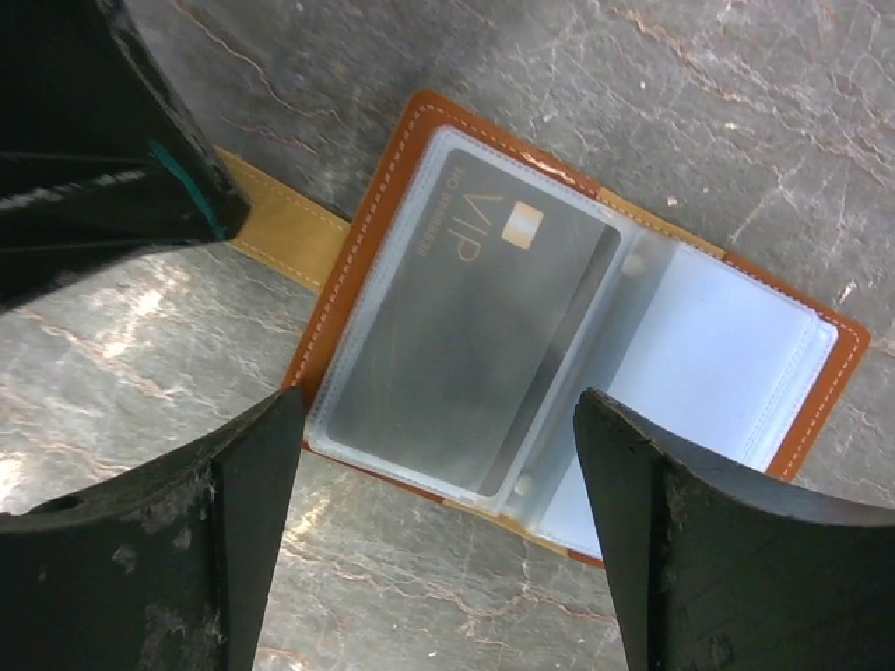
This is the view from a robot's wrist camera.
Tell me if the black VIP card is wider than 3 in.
Nope.
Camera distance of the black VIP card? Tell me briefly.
Its depth is about 6.0 in.
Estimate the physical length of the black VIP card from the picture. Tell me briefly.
3.5 in, roughly.
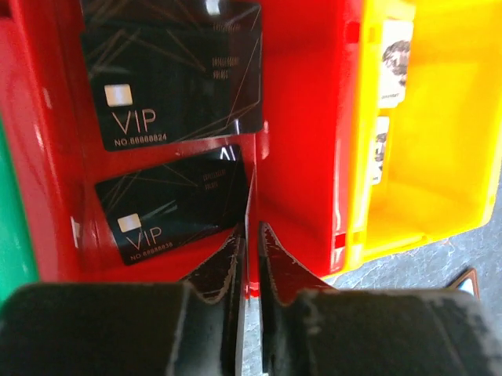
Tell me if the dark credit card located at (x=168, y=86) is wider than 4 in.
Nope.
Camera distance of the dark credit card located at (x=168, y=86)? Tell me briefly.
Its depth is about 6.0 in.
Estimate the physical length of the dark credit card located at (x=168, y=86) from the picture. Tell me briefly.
3.4 in, roughly.
